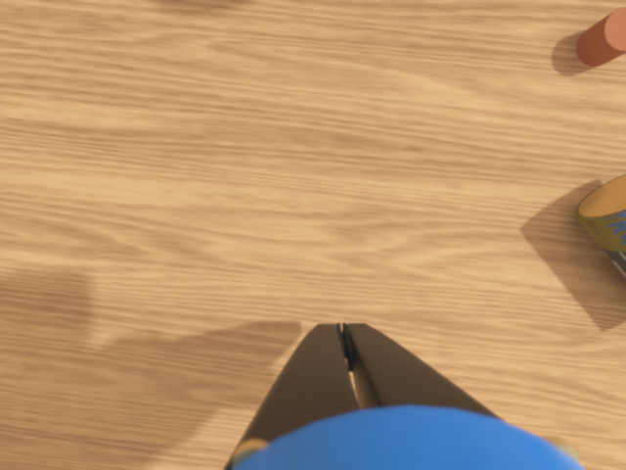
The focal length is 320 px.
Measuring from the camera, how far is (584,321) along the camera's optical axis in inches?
5.91

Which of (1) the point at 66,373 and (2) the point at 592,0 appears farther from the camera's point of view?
(1) the point at 66,373

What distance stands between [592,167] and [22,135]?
26.2 cm

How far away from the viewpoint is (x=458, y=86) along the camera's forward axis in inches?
5.64

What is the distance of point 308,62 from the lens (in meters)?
0.144

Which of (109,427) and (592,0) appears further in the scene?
(109,427)

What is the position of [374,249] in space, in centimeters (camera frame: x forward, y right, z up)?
(15.0, 2.9, -0.7)

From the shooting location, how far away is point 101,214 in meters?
0.153

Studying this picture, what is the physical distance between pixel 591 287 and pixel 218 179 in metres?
0.180

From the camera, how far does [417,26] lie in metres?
0.142

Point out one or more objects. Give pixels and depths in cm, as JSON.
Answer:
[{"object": "cap", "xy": [603, 40], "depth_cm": 12.8}]

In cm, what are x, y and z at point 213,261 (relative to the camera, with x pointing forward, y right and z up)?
(15.3, -4.7, -1.3)

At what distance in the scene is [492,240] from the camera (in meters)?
0.148

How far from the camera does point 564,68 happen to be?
0.464 ft

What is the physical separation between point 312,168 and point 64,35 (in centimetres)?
12.8

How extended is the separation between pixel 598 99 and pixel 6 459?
33.3 centimetres

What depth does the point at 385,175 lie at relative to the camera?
0.147 m
